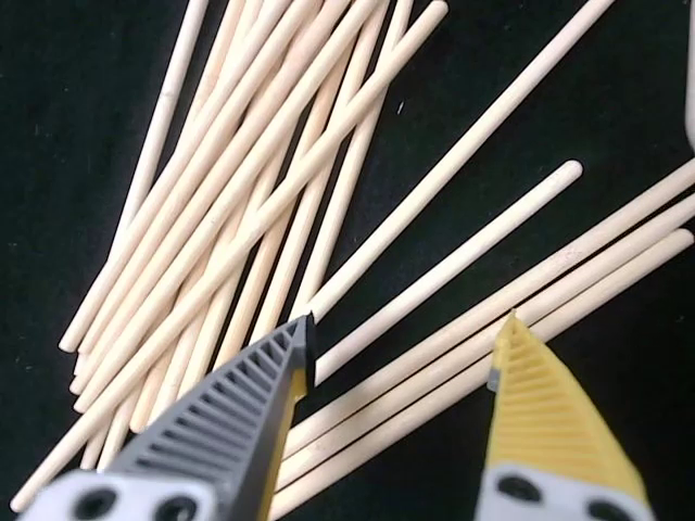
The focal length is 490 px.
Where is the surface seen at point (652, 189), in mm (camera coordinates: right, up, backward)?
(88, 18, -138)

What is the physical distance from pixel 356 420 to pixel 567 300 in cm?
6.7

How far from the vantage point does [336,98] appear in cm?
15.8

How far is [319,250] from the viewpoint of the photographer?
0.149 metres

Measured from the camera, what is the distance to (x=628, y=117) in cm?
14.6

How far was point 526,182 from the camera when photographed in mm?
146

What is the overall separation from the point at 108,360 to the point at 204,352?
0.030m

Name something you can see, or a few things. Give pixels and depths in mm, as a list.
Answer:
- wooden chopsticks [239,194]: 154 mm

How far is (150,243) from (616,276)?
13.6cm

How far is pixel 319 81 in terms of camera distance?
6.11 inches

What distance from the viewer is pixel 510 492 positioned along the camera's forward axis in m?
0.078

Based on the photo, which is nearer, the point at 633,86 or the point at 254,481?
the point at 254,481

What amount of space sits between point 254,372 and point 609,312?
0.099 metres

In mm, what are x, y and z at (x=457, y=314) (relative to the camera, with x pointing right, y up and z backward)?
(35, -17, -143)

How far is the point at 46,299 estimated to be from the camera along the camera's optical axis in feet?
0.537

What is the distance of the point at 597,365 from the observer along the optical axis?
0.135 m

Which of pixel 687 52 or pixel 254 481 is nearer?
pixel 254 481

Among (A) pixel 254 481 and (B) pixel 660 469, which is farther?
(B) pixel 660 469
